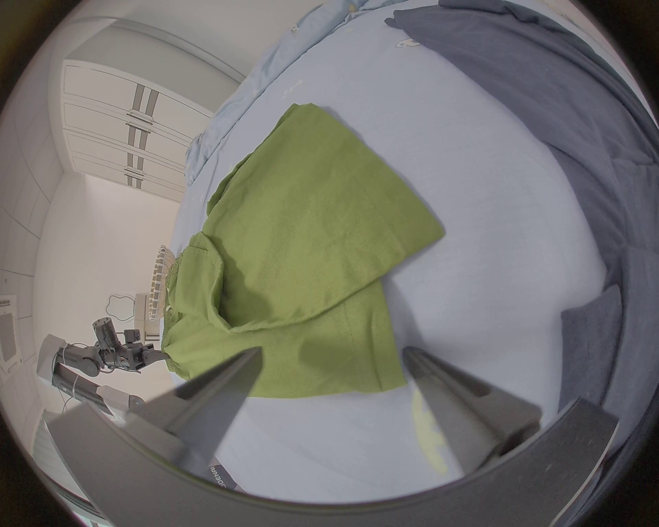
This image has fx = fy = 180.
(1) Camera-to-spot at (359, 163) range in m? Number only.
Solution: 0.112
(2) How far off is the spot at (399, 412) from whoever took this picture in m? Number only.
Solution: 0.070
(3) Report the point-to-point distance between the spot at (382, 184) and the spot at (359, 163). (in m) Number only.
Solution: 0.027
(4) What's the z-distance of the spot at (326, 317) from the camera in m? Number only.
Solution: 0.110
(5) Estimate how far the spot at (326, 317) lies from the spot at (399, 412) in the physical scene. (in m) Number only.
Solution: 0.068
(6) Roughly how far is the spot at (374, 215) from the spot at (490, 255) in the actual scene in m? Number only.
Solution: 0.063
